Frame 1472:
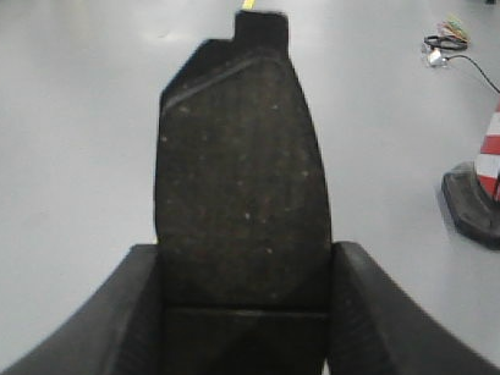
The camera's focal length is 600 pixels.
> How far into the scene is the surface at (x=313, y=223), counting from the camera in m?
About 0.12 m
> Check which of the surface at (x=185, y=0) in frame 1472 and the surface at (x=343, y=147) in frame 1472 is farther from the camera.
The surface at (x=185, y=0) in frame 1472
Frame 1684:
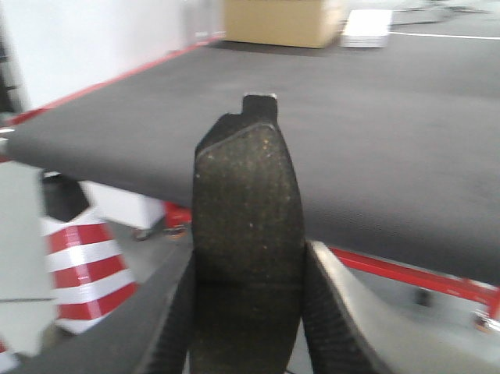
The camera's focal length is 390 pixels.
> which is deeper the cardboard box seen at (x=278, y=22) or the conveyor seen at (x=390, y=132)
The cardboard box
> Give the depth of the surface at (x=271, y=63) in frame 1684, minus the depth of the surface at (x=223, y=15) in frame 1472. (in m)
-2.02 m
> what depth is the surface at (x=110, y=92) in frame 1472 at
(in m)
About 2.58 m
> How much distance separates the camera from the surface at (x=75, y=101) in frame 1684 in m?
About 1.11 m
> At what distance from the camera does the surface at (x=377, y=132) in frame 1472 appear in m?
About 2.24 m
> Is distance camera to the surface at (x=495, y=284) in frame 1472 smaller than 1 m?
No
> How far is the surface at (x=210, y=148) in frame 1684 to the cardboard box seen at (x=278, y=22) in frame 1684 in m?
About 1.52 m
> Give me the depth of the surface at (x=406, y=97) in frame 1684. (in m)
About 1.01 m
